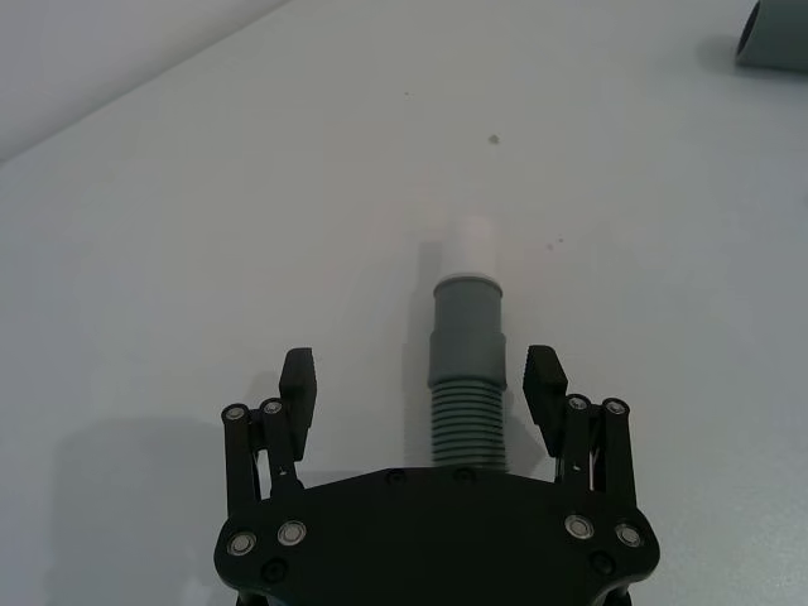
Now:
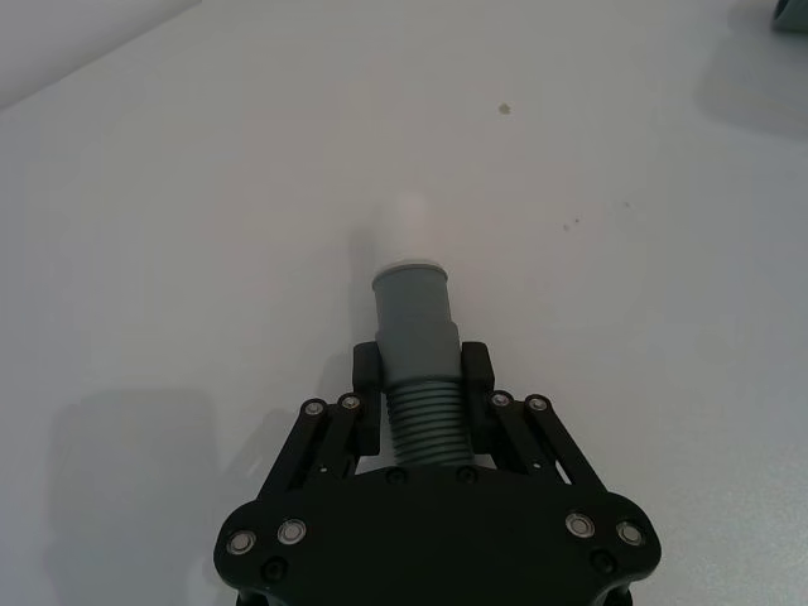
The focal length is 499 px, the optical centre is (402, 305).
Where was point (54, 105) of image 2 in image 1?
[79, 150]
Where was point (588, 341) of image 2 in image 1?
[568, 357]
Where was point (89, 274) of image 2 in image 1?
[112, 304]
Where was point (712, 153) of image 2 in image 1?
[680, 183]
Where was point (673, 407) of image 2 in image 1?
[646, 416]
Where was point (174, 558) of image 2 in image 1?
[193, 561]
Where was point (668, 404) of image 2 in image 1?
[641, 414]
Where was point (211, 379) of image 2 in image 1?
[224, 398]
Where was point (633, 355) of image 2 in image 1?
[608, 369]
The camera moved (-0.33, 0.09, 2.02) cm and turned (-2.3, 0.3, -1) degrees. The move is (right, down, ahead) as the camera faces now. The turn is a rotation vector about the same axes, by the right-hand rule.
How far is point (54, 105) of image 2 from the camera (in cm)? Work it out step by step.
Same point in image 1: (79, 150)
Lens distortion: small
With the camera's turn undone = (79, 150) rotated by (2.3, -0.3, 1) degrees = (74, 121)
Disparity in x = 74 - 54 = 20 px
Pixels from centre = 74 - 402 = -328 px
Depth = (focal length × move right - pixels from centre × move ahead) / disparity = (499 × (-0.33) - (-328) × 2.02) / 20 = (-164.67 - (-662.56)) / 20 = 497.89 / 20 = 24.9 cm
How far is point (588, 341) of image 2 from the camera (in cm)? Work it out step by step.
Same point in image 1: (568, 357)
Lens distortion: small
With the camera's turn undone = (568, 357) rotated by (2.3, -0.3, 1) degrees = (564, 340)
Disparity in x = 564 - 588 = -24 px
Pixels from centre = 564 - 402 = 162 px
Depth = (focal length × move right - pixels from centre × move ahead) / disparity = (499 × (-0.33) - 162 × 2.02) / (-24) = (-164.67 - 327.24) / (-24) = -491.91 / (-24) = 20.5 cm
